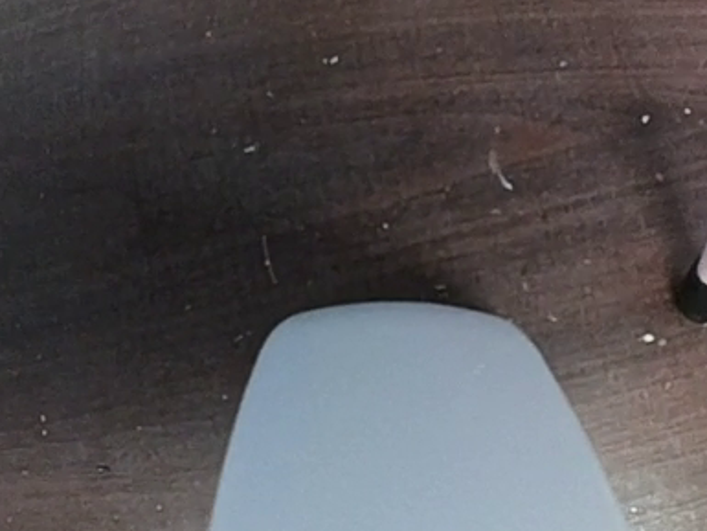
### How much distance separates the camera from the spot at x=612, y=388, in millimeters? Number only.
219

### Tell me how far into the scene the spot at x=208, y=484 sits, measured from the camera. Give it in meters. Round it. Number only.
0.22

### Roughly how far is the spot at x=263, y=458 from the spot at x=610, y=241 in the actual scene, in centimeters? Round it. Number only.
18

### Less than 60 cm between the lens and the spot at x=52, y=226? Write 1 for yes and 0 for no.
1

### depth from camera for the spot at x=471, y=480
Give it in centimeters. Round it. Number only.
9

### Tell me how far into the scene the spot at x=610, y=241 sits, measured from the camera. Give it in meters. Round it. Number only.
0.23

